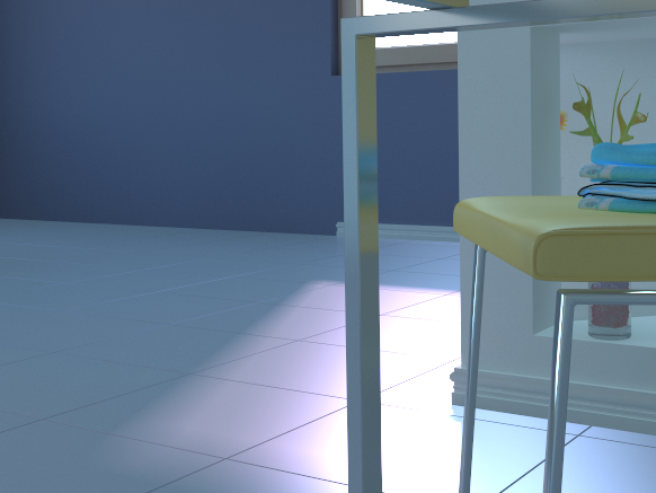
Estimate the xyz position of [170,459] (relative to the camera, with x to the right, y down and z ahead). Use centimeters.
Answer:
(-22, 30, 145)

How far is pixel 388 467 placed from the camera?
1391 millimetres

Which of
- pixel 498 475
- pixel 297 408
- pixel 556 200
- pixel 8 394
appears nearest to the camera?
pixel 556 200

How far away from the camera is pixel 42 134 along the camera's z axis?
5.52 meters

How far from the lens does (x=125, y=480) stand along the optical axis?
137cm

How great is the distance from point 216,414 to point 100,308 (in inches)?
44.3

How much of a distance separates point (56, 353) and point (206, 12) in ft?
9.66

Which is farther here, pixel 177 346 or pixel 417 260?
pixel 417 260

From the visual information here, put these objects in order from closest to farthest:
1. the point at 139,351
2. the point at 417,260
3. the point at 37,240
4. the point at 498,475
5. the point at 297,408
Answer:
the point at 498,475 < the point at 297,408 < the point at 139,351 < the point at 417,260 < the point at 37,240

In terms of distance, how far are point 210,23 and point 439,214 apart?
59.8 inches

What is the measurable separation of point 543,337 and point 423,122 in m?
2.65

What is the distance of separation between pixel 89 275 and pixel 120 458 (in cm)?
196

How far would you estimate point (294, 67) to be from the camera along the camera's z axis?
4510 mm

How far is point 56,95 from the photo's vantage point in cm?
542

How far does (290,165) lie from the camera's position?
4.58 m

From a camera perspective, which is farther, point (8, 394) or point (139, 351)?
point (139, 351)

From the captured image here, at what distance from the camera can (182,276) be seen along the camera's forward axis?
3273 millimetres

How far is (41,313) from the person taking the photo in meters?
2.65

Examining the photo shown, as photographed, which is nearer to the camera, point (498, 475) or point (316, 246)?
point (498, 475)

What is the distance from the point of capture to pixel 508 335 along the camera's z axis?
1637 mm

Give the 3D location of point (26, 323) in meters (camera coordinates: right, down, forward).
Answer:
(-0.75, 0.19, 2.51)

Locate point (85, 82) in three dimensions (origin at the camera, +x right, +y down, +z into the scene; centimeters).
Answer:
(-129, -87, 529)

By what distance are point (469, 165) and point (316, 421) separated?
483mm
